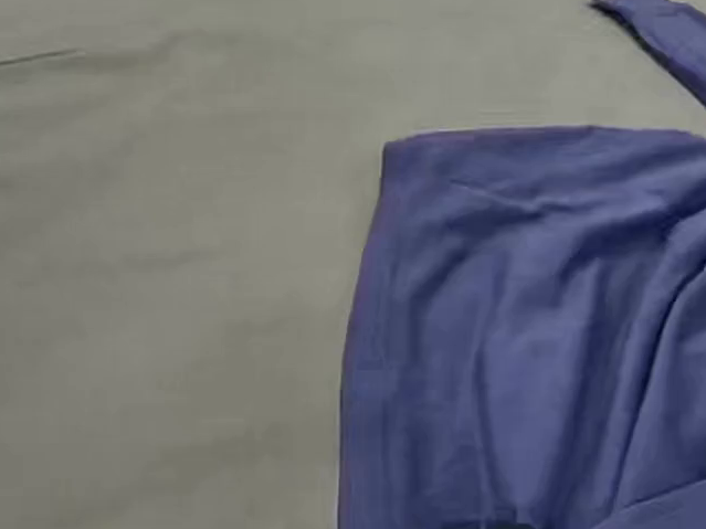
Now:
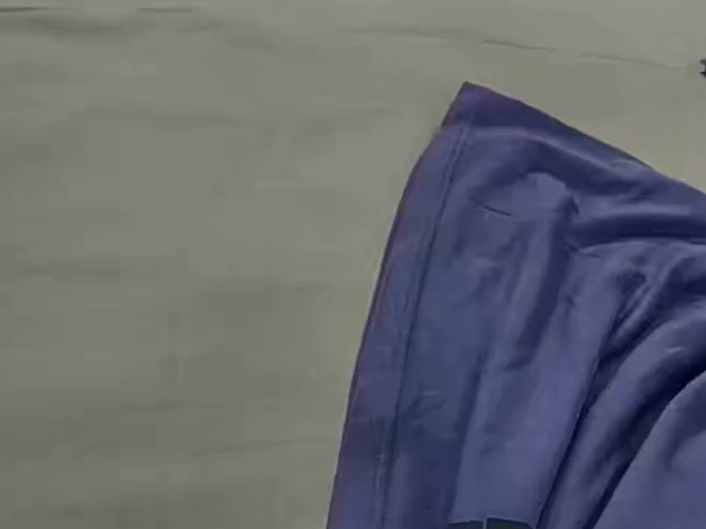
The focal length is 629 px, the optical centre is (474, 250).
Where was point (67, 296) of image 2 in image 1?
[125, 293]
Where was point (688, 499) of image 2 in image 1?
[681, 396]
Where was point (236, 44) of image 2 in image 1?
[240, 59]
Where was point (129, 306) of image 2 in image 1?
[179, 293]
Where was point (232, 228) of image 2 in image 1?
[258, 216]
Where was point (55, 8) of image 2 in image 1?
[72, 52]
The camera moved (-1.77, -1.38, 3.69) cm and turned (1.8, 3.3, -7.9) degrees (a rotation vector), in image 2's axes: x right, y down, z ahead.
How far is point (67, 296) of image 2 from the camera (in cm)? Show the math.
In image 1: (125, 293)
Lens distortion: too large to triangulate
Estimated depth ≈ 21.3 cm
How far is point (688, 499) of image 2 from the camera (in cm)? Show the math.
In image 1: (681, 396)
Lens distortion: too large to triangulate
Estimated depth ≈ 21.5 cm
